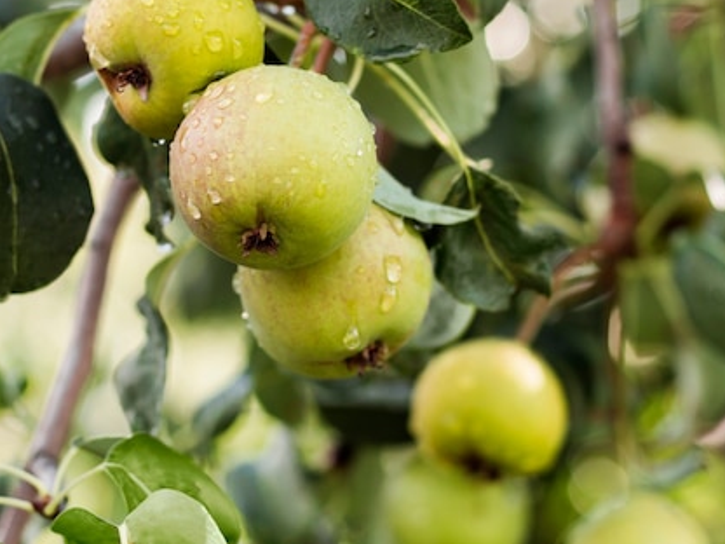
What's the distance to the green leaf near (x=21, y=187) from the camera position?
0.54 metres
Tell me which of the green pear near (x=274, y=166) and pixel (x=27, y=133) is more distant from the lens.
Pixel (x=27, y=133)
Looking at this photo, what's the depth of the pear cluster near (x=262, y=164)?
0.47 metres
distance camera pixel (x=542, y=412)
0.70 metres
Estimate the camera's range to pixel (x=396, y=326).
0.52 metres
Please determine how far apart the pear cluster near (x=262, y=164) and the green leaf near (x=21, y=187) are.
0.10 metres
